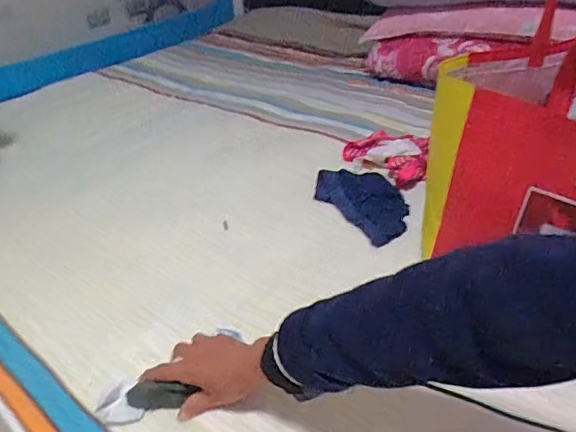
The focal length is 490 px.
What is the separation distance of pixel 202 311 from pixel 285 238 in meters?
0.188

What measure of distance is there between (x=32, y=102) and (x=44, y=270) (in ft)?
1.933

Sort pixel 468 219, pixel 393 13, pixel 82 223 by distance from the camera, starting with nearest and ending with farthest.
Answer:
pixel 468 219
pixel 82 223
pixel 393 13

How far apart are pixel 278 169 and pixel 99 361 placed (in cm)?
48.7

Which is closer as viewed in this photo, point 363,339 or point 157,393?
point 363,339

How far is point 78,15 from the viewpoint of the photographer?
4.711 feet

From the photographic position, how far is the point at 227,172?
3.155ft

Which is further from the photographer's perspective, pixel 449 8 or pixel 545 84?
pixel 449 8

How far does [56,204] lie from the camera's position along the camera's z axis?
0.913 meters

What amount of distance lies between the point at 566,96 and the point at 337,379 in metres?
0.393

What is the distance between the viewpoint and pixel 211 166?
39.44 inches

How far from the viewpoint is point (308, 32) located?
58.03 inches

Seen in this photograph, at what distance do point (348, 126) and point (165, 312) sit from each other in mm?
600

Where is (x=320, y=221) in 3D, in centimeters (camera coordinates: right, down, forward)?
(5.4, 0.9, 80.6)

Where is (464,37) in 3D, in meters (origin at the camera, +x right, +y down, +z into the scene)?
(0.409, -0.413, 1.129)

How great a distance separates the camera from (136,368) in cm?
60.6

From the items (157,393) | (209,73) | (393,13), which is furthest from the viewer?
(209,73)

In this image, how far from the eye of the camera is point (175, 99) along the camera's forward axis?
4.257ft

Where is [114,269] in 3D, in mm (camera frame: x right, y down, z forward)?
(-267, 83, 753)

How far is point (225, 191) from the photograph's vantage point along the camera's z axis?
2.963ft

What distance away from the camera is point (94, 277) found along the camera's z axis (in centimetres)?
74.1

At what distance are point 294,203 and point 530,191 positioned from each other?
1.368 feet

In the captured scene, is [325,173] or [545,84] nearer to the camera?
[545,84]
